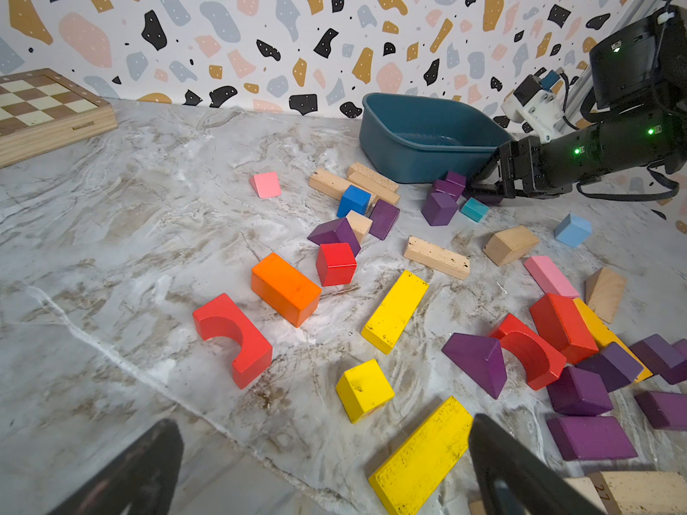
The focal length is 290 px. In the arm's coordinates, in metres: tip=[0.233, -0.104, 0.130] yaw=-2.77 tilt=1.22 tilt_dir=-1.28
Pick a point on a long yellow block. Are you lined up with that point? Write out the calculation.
Long yellow block: pixel (408, 476)
Spot straight below the gripper: (288, 485)
Gap right in the image: about 0.075 m
Gap up in the image: about 0.004 m
Image right, in the arm's axes = (cos(yaw), sin(yaw)) = (cos(-2.77), sin(-2.77)) = (-0.932, -0.363)
Image up, in the arm's axes = (-sin(yaw), cos(yaw)) = (0.363, -0.932)
Move = gap right * image right + gap up * image up = 0.075 * (-0.932, -0.363) + 0.004 * (0.363, -0.932) = (-0.068, -0.031) m
New position = tip + move = (0.233, -0.104) + (-0.068, -0.031) = (0.165, -0.135) m
Distance to move = sqrt((-0.068)^2 + (-0.031)^2) = 0.075 m
Lined up (within 0.02 m)? 0.075 >= 0.02, so no
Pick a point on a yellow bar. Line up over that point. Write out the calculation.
Yellow bar: pixel (603, 335)
Spot straight below the gripper: (288, 485)
Gap right in the image: about 0.316 m
Gap up in the image: about 0.125 m
Image right, in the arm's axes = (cos(yaw), sin(yaw)) = (cos(-2.77), sin(-2.77)) = (-0.932, -0.363)
Image up, in the arm's axes = (-sin(yaw), cos(yaw)) = (0.363, -0.932)
Move = gap right * image right + gap up * image up = 0.316 * (-0.932, -0.363) + 0.125 * (0.363, -0.932) = (-0.249, -0.231) m
New position = tip + move = (0.233, -0.104) + (-0.249, -0.231) = (-0.016, -0.335) m
Distance to move = sqrt((-0.249)^2 + (-0.231)^2) = 0.340 m
Lined up to begin with (within 0.02 m)? 0.340 >= 0.02, so no
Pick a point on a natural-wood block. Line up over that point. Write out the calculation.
Natural-wood block: pixel (512, 243)
Spot straight below the gripper: (288, 485)
Gap right in the image: about 0.245 m
Gap up in the image: about 0.223 m
Image right, in the arm's axes = (cos(yaw), sin(yaw)) = (cos(-2.77), sin(-2.77)) = (-0.932, -0.363)
Image up, in the arm's axes = (-sin(yaw), cos(yaw)) = (0.363, -0.932)
Move = gap right * image right + gap up * image up = 0.245 * (-0.932, -0.363) + 0.223 * (0.363, -0.932) = (-0.147, -0.297) m
New position = tip + move = (0.233, -0.104) + (-0.147, -0.297) = (0.086, -0.401) m
Distance to move = sqrt((-0.147)^2 + (-0.297)^2) = 0.331 m
Lined up to begin with (within 0.02 m)? 0.331 >= 0.02, so no
